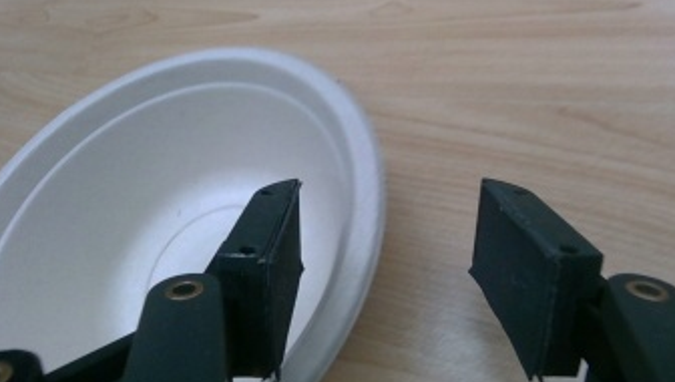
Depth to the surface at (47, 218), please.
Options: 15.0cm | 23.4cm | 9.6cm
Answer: 15.0cm
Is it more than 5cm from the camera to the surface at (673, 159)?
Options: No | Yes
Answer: Yes
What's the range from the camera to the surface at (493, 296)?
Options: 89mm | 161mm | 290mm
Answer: 89mm
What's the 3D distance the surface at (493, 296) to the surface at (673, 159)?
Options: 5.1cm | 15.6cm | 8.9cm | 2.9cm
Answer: 8.9cm
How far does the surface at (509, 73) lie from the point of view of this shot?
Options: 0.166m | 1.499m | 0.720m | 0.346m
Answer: 0.166m
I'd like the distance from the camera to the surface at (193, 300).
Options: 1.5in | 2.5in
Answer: 2.5in
